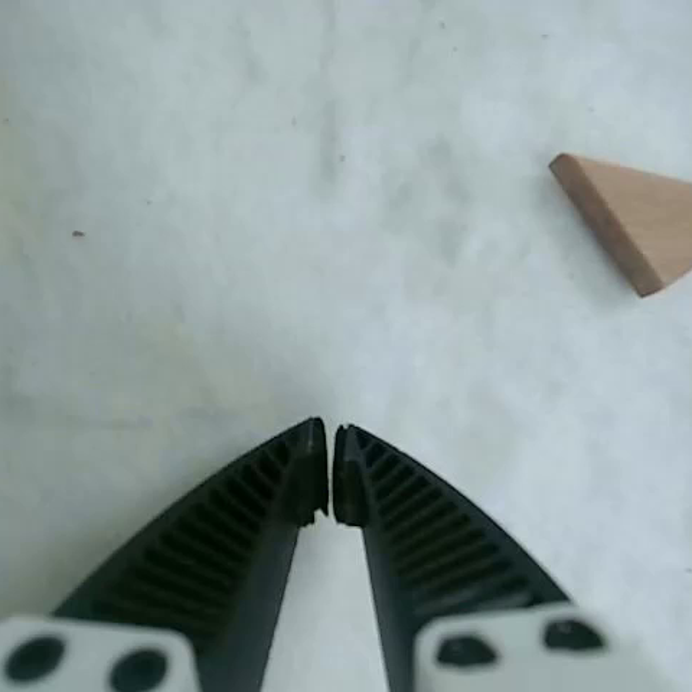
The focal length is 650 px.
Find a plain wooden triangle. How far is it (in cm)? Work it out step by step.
Position in the image: (659, 216)
Edge pixels: (638, 292), (666, 176)
Size in pixels = √((666 − 638)² + (292 − 176)²) = 119 px
True size ≈ 2.8 cm
Distance from the camera = focal length × true size / size in pixels = 650 × 2.8 / 119 = 15.3 cm
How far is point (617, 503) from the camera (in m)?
0.150
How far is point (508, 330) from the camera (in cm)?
15.1
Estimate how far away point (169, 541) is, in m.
0.097
